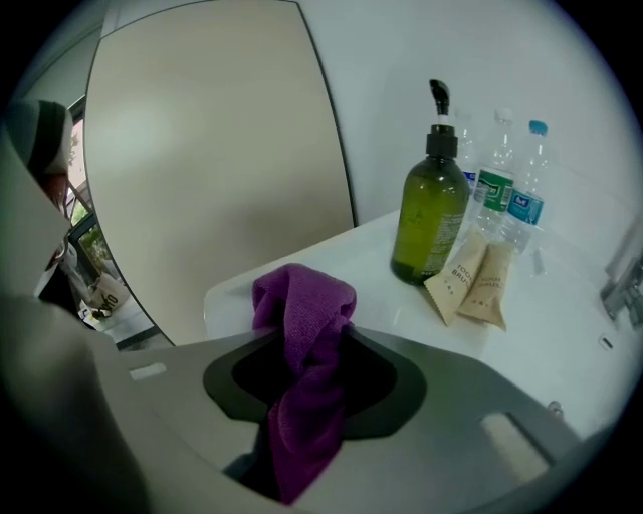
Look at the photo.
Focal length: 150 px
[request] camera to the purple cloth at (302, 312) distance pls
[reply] 8 cm
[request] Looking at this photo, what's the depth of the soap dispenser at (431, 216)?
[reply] 11 cm
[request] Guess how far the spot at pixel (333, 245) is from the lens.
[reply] 20 cm
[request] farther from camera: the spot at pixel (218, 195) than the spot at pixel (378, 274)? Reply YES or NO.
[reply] YES
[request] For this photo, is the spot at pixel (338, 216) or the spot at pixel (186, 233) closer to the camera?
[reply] The spot at pixel (186, 233)
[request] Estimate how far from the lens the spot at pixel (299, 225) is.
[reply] 54 cm
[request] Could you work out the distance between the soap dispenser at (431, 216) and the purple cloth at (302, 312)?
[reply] 13 cm
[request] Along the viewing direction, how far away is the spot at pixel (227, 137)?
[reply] 35 cm
